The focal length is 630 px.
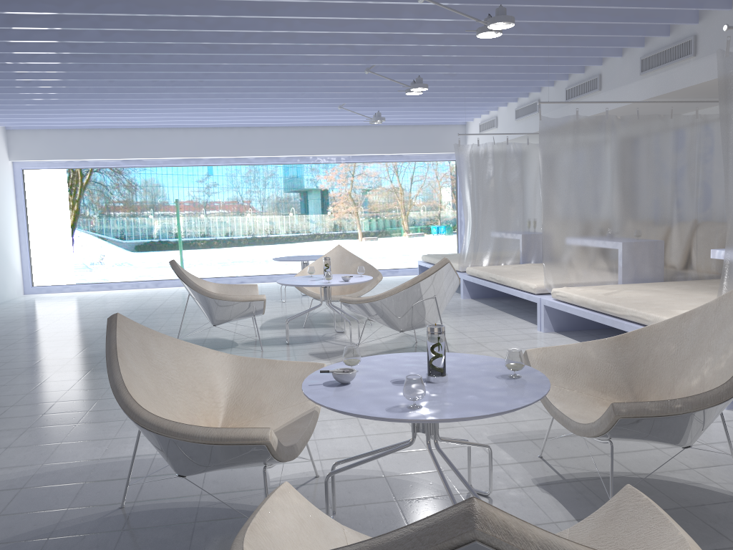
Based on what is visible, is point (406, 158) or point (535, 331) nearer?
point (535, 331)

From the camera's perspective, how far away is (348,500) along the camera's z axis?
2.44m

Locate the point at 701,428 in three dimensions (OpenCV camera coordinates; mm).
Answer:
(1152, 528, 2181)

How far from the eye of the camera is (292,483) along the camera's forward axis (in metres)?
2.62

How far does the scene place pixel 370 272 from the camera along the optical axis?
6.50m

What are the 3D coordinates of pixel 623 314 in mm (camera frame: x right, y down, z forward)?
(1747, 270, 4320)

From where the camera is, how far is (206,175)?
11527mm

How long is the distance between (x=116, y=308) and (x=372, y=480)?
6.14 meters

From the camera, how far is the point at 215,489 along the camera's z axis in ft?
8.47

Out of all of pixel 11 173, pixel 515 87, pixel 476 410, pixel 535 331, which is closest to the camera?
pixel 476 410

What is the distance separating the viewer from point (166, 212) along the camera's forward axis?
11476 mm

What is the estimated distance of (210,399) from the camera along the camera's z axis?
8.43 feet

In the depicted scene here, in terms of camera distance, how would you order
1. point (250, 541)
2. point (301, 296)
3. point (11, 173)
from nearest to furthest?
point (250, 541)
point (301, 296)
point (11, 173)

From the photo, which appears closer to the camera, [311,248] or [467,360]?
[467,360]

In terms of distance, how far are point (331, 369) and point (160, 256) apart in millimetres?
9908

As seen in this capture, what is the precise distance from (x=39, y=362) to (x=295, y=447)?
3.69 m

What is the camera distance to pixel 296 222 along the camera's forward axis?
11.9 m

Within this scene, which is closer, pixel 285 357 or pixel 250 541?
pixel 250 541

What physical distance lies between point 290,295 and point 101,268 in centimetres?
469

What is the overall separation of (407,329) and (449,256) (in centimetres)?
474

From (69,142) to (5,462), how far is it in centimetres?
761

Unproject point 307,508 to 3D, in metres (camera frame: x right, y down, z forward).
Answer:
(-0.14, 0.55, 1.49)

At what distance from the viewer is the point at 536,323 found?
5972mm
